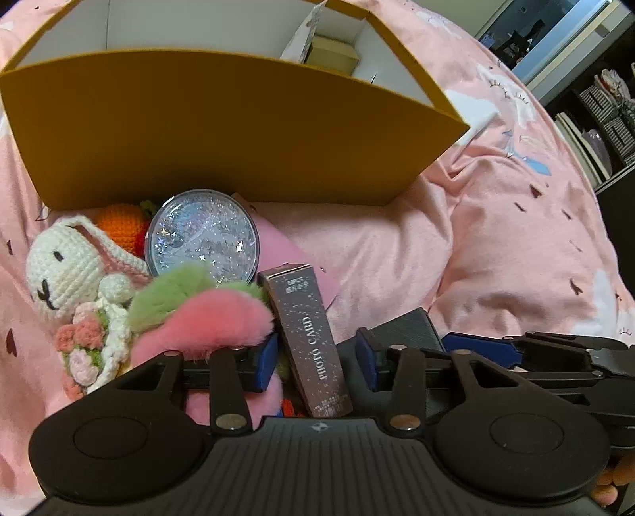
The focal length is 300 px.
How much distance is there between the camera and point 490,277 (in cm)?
20.0

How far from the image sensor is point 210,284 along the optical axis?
0.454ft

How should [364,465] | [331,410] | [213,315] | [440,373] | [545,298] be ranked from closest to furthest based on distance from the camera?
[364,465]
[440,373]
[213,315]
[331,410]
[545,298]

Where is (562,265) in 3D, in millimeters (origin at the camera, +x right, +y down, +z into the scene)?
(195, 0, 178)

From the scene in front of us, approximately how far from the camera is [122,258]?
139 millimetres

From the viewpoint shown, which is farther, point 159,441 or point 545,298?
point 545,298

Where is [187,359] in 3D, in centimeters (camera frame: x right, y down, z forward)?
(-5.1, 3.7, 10.3)

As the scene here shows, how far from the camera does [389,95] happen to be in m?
0.145

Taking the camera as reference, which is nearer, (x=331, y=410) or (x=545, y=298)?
(x=331, y=410)

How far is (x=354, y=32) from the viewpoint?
27.7cm

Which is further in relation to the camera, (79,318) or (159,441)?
(79,318)

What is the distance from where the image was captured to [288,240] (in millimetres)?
200

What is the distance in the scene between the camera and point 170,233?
15.4cm

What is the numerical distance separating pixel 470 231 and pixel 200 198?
216 millimetres

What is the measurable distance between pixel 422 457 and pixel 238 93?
6.09 inches

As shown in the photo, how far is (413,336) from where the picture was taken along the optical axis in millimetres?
182

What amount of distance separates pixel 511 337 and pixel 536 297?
0.138ft

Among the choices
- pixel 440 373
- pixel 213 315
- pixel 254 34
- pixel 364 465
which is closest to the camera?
pixel 364 465

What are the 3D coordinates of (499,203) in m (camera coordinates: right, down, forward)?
(0.164, -0.056, 0.229)

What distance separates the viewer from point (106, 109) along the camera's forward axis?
0.101 metres

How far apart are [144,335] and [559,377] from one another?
190 millimetres

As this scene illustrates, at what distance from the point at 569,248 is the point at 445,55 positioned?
0.296 m

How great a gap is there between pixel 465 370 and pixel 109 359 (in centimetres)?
14.1
